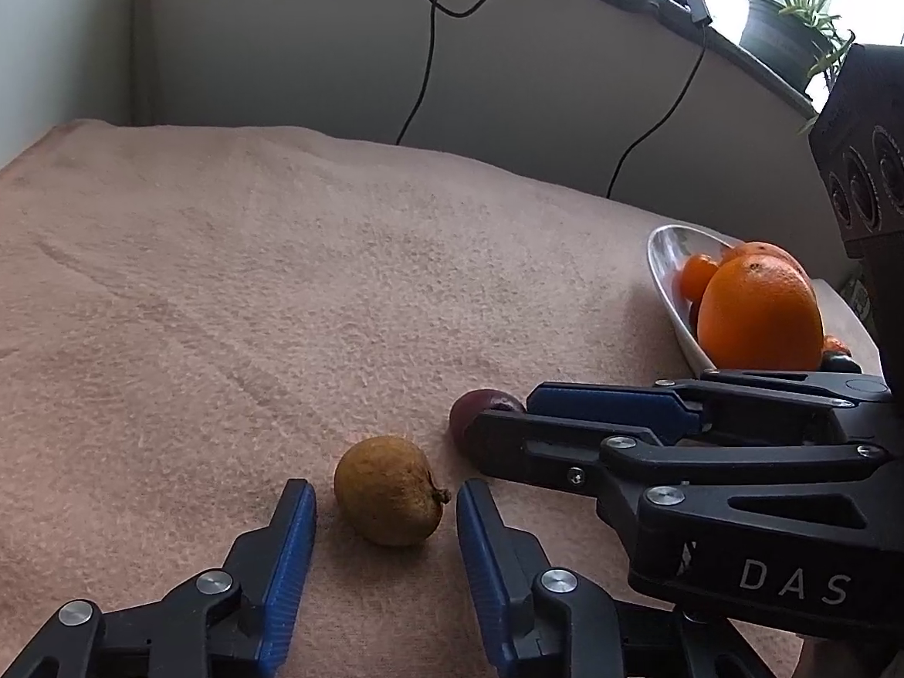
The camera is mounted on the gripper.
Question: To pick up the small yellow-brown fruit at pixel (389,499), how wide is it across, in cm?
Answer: Roughly 2.5 cm

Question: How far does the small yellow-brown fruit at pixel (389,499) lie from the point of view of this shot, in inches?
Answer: Roughly 4.4 in

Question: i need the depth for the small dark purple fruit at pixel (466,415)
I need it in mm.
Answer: Roughly 144 mm

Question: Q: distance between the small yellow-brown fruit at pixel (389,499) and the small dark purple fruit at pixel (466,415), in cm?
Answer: Roughly 4.4 cm

